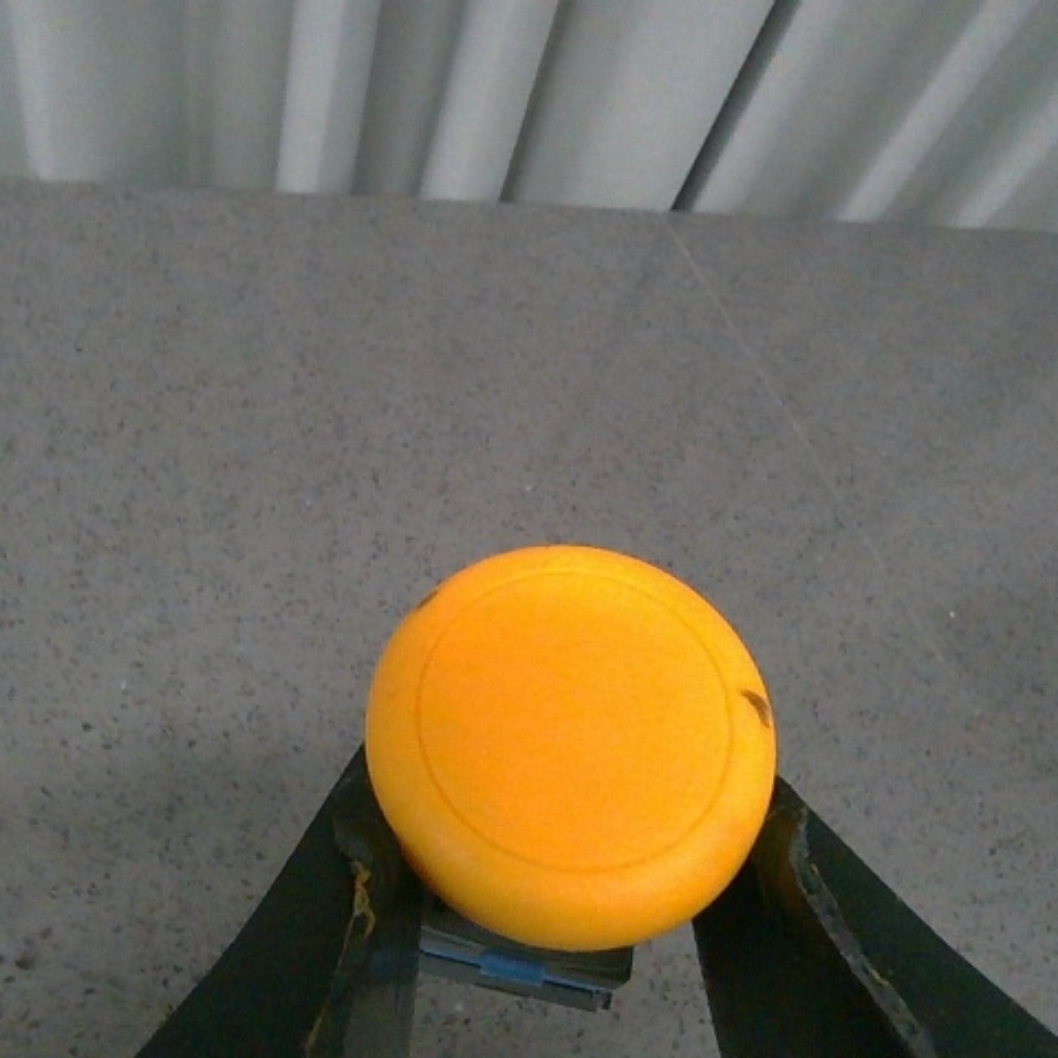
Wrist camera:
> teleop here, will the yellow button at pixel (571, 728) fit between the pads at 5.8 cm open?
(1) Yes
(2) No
1
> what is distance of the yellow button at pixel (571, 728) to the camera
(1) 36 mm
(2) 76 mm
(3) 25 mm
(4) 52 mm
2
